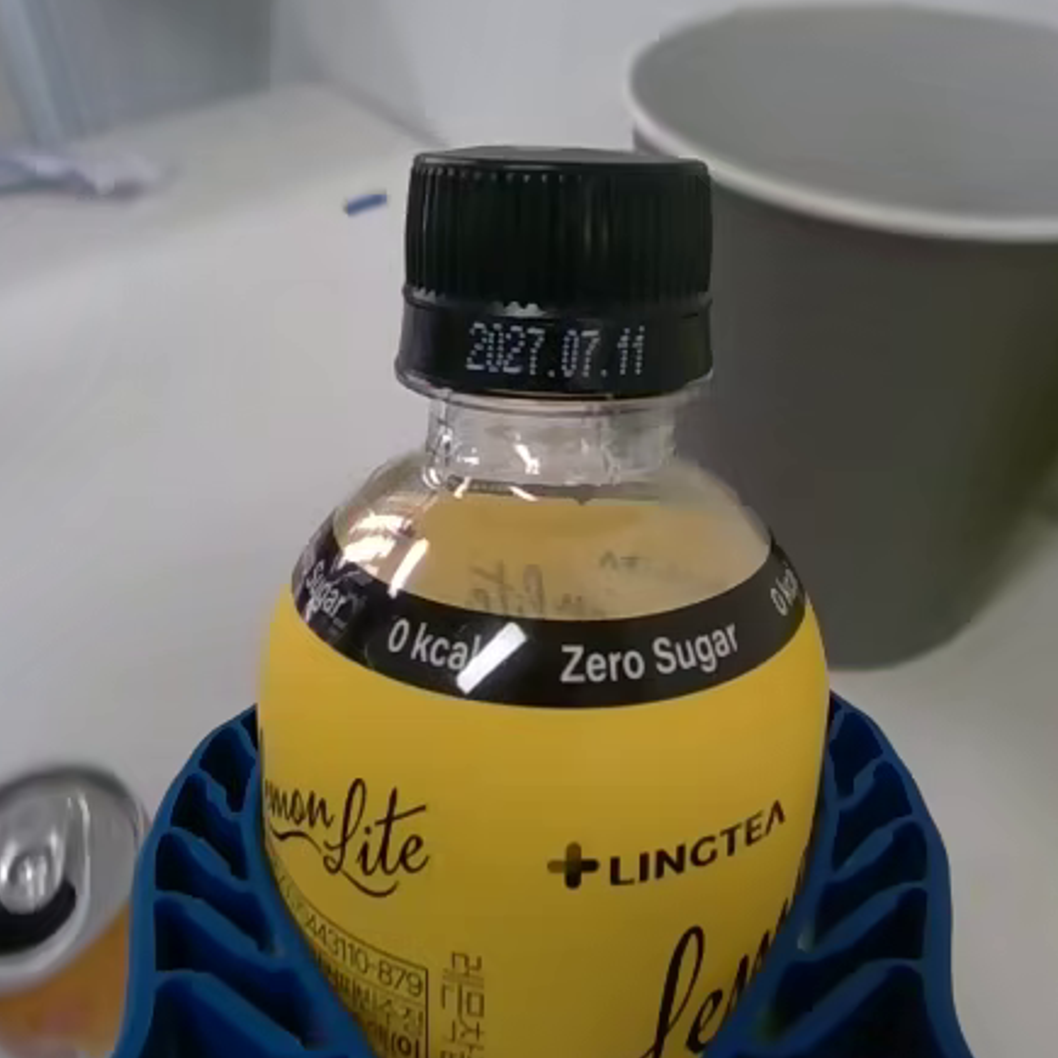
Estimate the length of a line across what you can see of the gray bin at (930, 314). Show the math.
True span ≈ 29.0 cm
Opposite edges: (876, 6), (876, 667)
Apparent span = 667 - 6 = 661 px
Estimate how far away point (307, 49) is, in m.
0.924
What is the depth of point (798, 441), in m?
0.338
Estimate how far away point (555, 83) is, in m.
0.654
